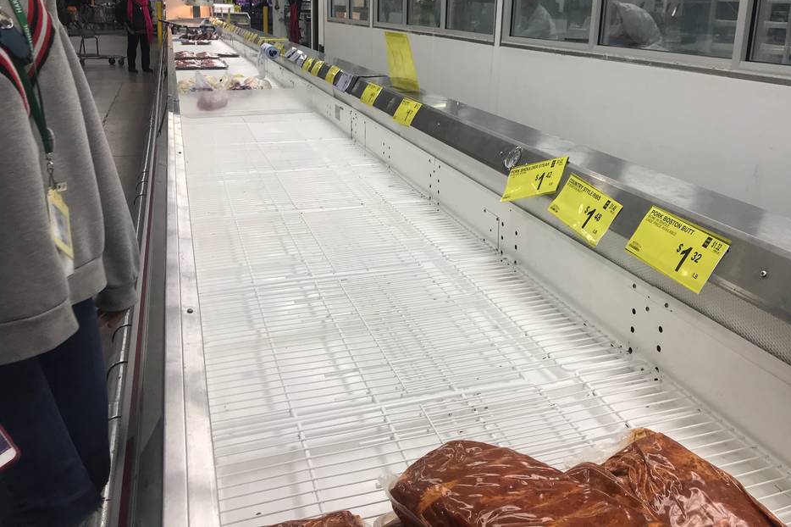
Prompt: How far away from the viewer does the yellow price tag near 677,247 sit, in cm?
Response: 149 cm

